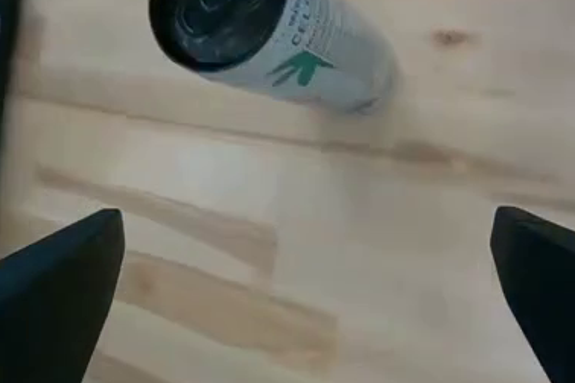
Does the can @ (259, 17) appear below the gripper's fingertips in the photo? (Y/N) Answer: N
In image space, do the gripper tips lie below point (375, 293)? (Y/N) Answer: N
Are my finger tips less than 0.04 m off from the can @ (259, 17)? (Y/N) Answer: N
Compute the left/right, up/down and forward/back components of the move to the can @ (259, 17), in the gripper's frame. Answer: left 0.014 m, then up 0.040 m, then forward 0.066 m
